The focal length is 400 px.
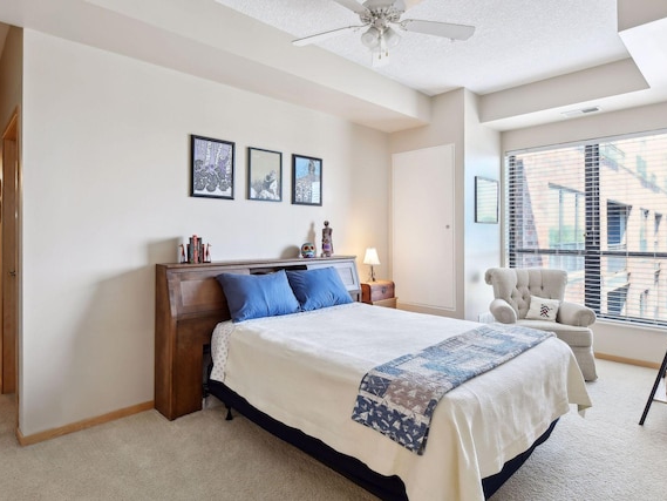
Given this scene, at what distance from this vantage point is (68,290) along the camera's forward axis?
2.65 m

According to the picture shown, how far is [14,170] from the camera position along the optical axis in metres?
3.22

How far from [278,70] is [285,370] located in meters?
2.29

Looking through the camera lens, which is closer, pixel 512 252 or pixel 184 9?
pixel 184 9

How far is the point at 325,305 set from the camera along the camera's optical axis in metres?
3.40

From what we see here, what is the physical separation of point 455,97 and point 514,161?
1264 mm

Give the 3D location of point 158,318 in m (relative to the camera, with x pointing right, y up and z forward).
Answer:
(-1.31, -0.51, 2.96)

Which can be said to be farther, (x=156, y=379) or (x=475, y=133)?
(x=475, y=133)

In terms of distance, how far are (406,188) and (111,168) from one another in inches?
128

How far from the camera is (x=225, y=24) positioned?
2.77 meters

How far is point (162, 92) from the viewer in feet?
10.0

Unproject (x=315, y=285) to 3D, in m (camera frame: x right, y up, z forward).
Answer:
(-0.15, -0.30, 3.42)

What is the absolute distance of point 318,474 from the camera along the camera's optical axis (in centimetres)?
219

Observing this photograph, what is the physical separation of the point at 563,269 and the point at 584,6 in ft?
9.37

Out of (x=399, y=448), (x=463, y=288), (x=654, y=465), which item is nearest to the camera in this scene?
(x=399, y=448)

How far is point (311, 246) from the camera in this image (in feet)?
13.1

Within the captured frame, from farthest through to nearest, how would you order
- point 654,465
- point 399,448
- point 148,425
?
point 148,425 > point 654,465 > point 399,448

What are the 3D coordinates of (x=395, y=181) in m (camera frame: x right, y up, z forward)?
(0.78, 0.87, 5.01)

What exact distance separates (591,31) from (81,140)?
3917 mm

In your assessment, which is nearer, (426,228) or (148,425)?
(148,425)

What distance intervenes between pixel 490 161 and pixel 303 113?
2416 millimetres

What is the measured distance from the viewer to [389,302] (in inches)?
179

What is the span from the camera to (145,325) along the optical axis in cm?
300
